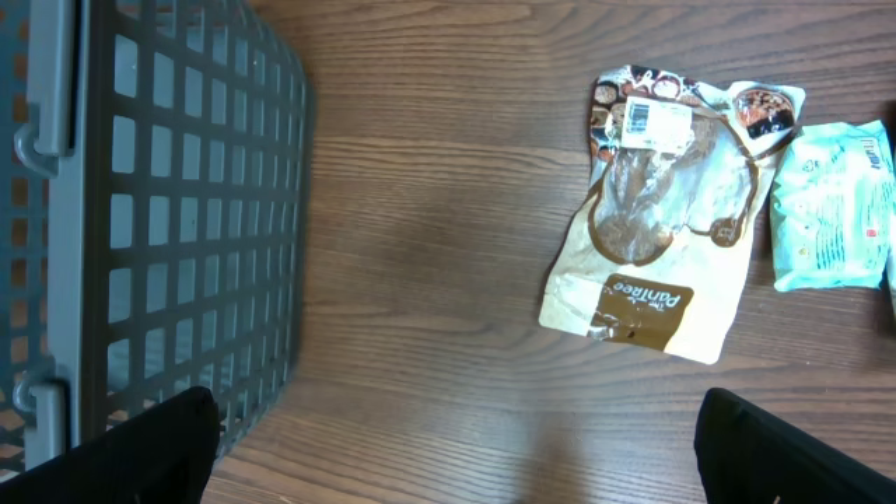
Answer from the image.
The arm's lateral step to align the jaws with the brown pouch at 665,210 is 17 centimeters right.
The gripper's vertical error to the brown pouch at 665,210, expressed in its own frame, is 6 centimeters down.
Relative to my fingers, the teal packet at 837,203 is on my right.
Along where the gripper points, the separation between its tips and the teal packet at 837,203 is 25 centimeters.
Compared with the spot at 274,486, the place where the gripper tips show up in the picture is higher.
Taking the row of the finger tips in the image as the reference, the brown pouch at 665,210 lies above it.
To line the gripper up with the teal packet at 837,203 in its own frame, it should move 29 centimeters right and 4 centimeters down.
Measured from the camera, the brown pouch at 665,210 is 36 centimeters away.
